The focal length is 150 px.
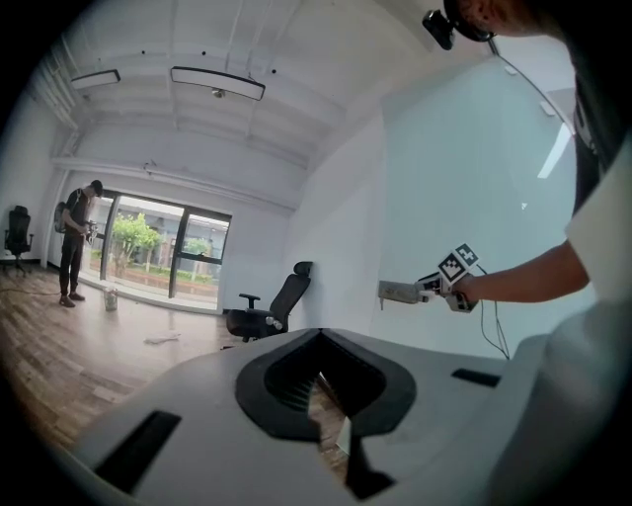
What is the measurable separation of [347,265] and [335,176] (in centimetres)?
106.6

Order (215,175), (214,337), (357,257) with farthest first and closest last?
1. (215,175)
2. (214,337)
3. (357,257)

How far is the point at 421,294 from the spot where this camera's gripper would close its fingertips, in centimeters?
54.3

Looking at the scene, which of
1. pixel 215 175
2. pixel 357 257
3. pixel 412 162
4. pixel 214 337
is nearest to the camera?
pixel 412 162

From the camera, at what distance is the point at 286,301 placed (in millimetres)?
1507

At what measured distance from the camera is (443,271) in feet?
0.962

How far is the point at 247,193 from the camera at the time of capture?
7.234ft

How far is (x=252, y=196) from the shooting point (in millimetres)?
2264

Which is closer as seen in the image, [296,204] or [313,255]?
[313,255]

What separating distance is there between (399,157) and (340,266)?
2.925 feet

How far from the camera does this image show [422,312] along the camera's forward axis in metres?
0.486

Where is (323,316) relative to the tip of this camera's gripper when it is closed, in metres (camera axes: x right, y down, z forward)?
(0.048, 0.539, 1.216)

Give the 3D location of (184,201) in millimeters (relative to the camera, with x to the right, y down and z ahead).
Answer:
(-2405, -944, 2082)

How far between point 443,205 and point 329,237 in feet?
3.544

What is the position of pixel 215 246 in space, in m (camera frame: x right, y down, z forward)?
(-1.902, -0.126, 2.478)

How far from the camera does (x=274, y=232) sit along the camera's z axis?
2.747 m

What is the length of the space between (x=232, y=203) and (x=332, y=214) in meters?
2.028

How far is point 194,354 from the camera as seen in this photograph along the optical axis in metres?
1.108

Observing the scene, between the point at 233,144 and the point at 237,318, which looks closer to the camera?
the point at 237,318

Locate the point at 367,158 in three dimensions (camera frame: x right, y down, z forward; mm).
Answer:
(432, -812, 1117)

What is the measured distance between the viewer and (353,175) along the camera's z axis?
128.6 centimetres

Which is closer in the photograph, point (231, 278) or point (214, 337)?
point (214, 337)

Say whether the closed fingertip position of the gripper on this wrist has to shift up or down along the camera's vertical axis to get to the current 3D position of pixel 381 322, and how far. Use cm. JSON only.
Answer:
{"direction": "down", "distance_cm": 27.0}

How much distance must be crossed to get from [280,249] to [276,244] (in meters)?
0.132

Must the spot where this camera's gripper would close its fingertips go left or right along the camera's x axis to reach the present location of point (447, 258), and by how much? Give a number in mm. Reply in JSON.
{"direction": "right", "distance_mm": 300}

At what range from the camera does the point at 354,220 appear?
117.6 cm

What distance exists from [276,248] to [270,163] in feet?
5.523
